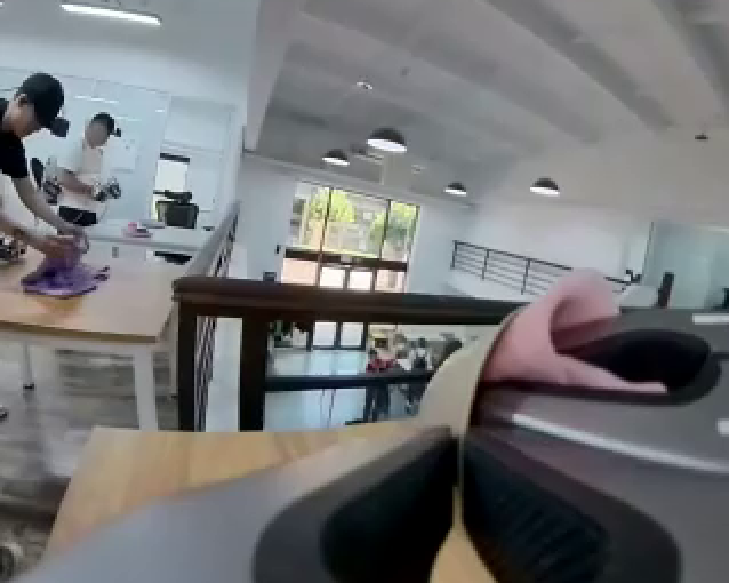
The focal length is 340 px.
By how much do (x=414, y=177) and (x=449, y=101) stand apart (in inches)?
78.34

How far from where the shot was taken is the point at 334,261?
26.211ft

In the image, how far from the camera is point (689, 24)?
75.09 inches

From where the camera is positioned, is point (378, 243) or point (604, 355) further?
point (378, 243)

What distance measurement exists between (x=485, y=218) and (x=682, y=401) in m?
8.409

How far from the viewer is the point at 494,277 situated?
7468 millimetres

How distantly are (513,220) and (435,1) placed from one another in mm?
5178

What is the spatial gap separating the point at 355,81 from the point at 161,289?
5.557m

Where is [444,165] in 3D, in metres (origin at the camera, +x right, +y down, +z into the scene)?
(1.813, -2.973, 7.646)

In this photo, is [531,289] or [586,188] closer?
[586,188]

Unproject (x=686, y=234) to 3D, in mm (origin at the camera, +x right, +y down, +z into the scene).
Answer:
(6783, -1125, 5291)

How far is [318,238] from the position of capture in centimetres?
785.8

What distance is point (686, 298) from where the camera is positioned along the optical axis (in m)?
5.351

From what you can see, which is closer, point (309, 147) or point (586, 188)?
point (586, 188)

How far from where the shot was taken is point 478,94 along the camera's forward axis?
17.403 ft

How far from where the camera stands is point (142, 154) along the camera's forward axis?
186.28 inches

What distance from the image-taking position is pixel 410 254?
7957mm

